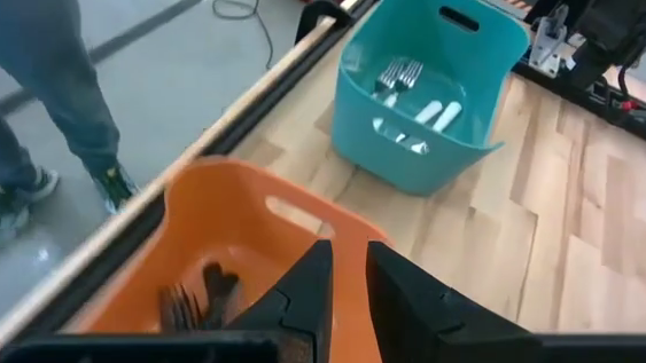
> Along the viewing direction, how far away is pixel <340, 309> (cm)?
Roughly 33.5 cm from the viewpoint.
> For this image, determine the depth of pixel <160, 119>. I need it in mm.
I'd estimate 1469 mm.
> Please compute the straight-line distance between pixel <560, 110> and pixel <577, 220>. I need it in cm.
Best guess: 22.2 cm.
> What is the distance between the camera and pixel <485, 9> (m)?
Estimated at 0.504 m.
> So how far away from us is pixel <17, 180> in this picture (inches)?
Approximately 41.4 in.
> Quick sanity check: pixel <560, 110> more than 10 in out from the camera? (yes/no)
yes
